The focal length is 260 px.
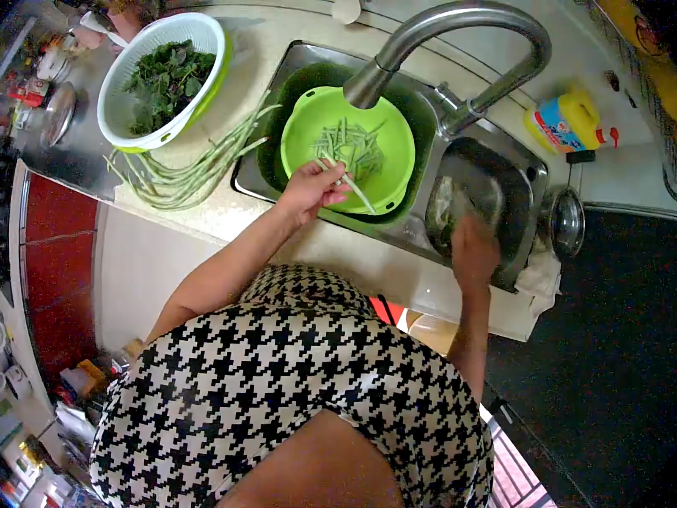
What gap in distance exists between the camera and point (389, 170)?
26.29 inches

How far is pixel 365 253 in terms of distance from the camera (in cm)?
51.3

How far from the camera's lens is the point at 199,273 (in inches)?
12.51

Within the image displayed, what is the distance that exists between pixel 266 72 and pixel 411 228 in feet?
1.538

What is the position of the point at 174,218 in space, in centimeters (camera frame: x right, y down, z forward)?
(-34.8, -7.7, 47.2)

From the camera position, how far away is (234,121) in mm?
450

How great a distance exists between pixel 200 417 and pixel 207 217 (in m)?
0.424

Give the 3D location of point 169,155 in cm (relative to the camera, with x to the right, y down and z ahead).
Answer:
(-36.5, -21.8, 44.9)

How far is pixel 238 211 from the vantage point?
0.486 m

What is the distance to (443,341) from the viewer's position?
577 mm

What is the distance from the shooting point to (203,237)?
19.56 inches

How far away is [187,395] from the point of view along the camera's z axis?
15.0cm

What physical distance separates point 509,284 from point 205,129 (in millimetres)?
813

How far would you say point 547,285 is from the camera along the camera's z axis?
1.763ft

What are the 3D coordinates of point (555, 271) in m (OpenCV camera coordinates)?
(0.600, 0.044, 0.525)

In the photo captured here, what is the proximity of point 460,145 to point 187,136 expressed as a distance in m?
0.643
